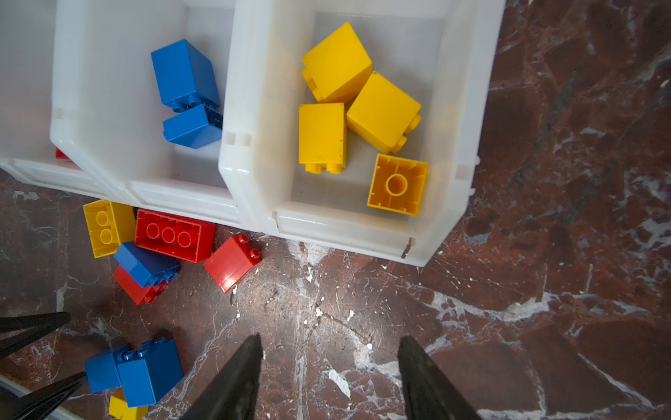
If the gripper slid straight sideways into the red lego @ (178, 237), which side of the red lego @ (178, 237), as the camera sees it, would take the hit, right or left?
[A] left [B] right
Answer: B
A crop window is centered on the yellow brick @ (383, 117). To re-center it on the red lego @ (178, 237), which way should it slide, left or right?
[A] right [B] left
Answer: B
Does a band rising from the image's bottom edge touch the red lego @ (178, 237) before it touches the blue lego @ (150, 368)?
[A] no [B] yes
Answer: A
When the yellow brick @ (383, 117) is pulled away from the blue lego @ (150, 368), which side of the yellow brick @ (383, 117) goes first, right or left?
[A] right [B] left
Answer: A
Would pulling the blue lego @ (150, 368) to the right bring it closer to the centre of the photo?
[A] yes [B] no
Answer: A
